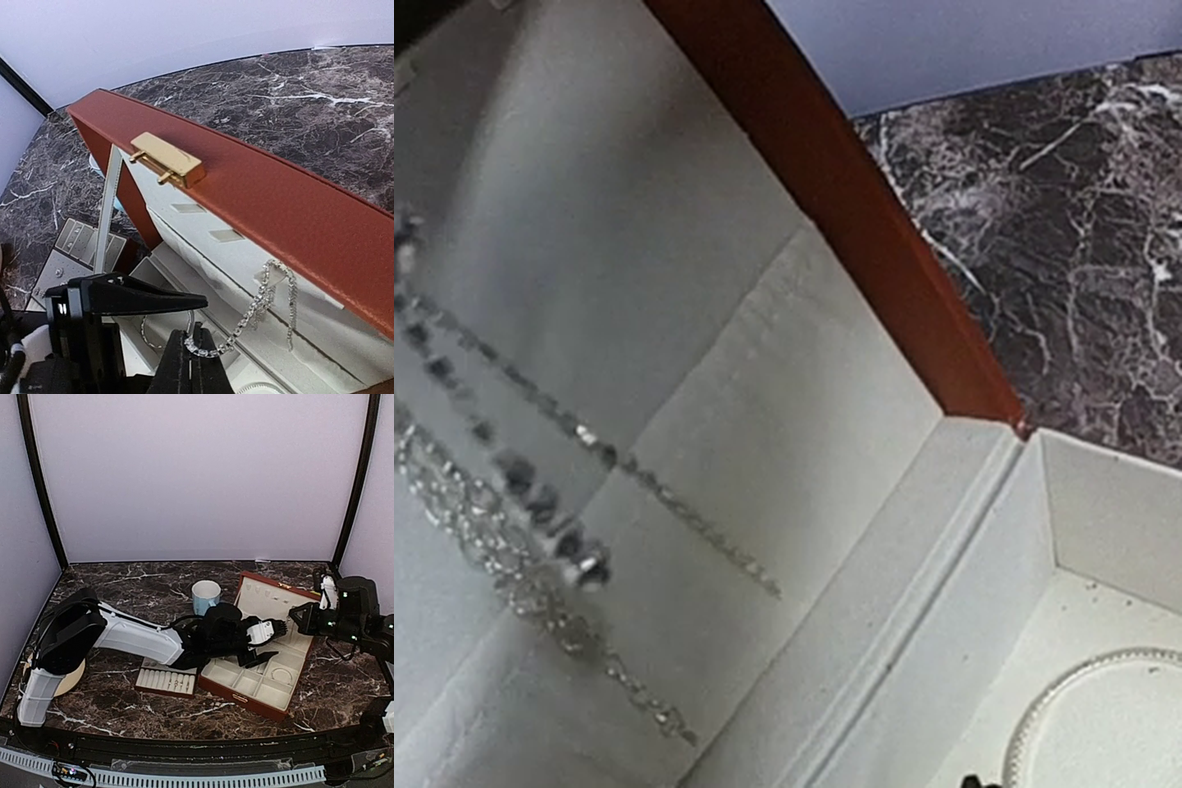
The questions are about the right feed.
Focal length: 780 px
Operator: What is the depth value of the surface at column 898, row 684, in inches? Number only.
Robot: 5.5
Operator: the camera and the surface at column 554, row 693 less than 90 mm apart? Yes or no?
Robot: no
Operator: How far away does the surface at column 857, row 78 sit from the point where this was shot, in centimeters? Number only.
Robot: 44.4
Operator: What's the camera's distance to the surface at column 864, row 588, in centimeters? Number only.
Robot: 14.9
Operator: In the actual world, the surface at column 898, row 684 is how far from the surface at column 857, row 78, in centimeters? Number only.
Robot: 38.9
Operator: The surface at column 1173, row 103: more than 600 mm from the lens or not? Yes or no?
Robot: no
